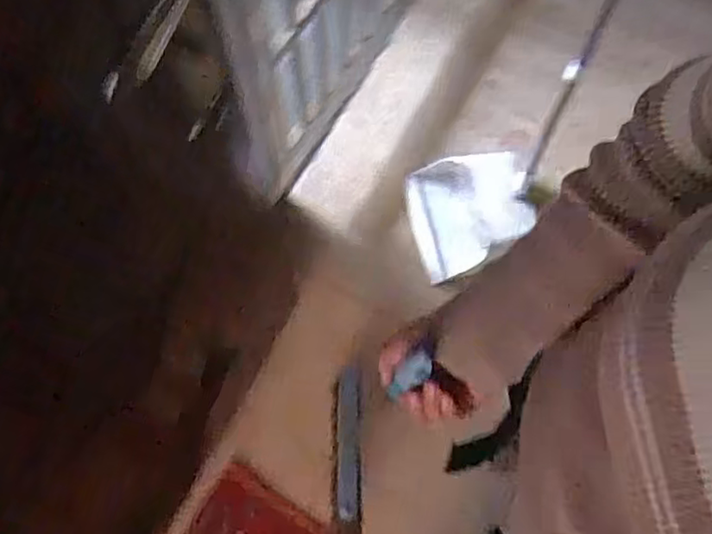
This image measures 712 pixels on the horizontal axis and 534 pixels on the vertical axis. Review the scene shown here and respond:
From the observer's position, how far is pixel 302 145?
150.2cm

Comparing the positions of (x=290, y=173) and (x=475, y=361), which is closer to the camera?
(x=475, y=361)

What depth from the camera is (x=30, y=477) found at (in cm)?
106.9

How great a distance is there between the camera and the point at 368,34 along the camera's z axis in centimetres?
133.7

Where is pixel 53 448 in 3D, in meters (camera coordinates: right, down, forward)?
(-0.509, 0.302, 1.078)

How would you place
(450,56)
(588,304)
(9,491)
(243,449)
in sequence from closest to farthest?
(588,304), (9,491), (243,449), (450,56)

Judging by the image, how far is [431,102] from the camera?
1.59m

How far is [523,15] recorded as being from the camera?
5.138 ft

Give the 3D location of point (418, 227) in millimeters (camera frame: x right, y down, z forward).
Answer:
(125, -87, 1336)

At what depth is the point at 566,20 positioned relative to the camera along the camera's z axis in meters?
1.65

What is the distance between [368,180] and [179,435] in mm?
819

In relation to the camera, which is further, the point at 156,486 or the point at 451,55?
the point at 451,55

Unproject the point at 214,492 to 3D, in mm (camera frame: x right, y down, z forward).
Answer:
(-249, 386, 1154)

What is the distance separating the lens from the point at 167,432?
3.796 ft

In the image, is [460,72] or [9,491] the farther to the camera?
[460,72]

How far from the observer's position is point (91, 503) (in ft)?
3.63

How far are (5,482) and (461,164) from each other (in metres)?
1.04

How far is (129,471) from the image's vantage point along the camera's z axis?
3.716 feet

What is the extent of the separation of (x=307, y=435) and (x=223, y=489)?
0.584 ft

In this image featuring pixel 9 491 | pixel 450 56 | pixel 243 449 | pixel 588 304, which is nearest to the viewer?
pixel 588 304

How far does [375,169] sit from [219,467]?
83.7cm

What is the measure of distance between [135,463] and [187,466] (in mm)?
93

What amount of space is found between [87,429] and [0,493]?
6.31 inches
